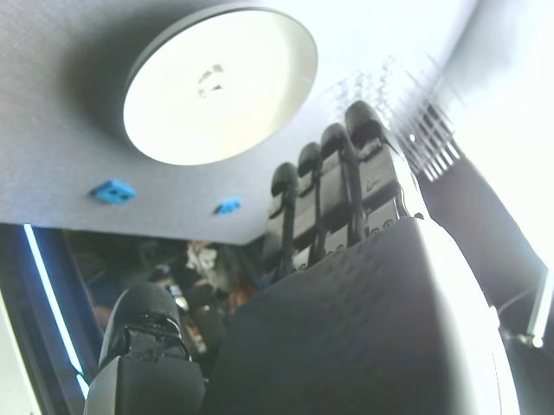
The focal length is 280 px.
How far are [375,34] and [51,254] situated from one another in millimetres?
646

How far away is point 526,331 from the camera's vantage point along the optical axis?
578 millimetres

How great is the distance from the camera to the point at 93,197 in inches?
12.62

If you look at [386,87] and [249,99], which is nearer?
[249,99]

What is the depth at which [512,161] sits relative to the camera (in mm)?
500

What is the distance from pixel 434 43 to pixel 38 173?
502 millimetres

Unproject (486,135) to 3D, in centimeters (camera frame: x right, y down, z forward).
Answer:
(34.0, -15.4, 50.9)

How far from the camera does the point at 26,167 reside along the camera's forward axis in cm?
23.6

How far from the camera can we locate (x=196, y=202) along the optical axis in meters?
0.471

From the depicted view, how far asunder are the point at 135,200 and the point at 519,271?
78.5 cm

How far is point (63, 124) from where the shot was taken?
0.722 feet

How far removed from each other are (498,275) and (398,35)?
600 mm

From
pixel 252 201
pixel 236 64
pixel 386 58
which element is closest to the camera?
pixel 236 64

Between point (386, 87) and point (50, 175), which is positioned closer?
point (50, 175)

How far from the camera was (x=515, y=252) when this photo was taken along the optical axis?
654 millimetres

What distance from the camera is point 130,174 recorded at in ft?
1.042

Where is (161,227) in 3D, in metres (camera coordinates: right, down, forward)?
(-0.231, 0.012, 0.487)

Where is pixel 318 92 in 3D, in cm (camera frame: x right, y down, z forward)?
(2.9, -16.8, 37.0)

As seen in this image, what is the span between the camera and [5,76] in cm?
16.8

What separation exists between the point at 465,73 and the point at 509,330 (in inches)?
20.80

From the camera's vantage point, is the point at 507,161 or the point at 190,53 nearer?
the point at 190,53

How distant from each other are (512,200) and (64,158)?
2.283ft

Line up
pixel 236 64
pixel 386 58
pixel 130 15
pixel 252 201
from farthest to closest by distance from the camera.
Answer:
pixel 252 201 > pixel 386 58 > pixel 236 64 > pixel 130 15
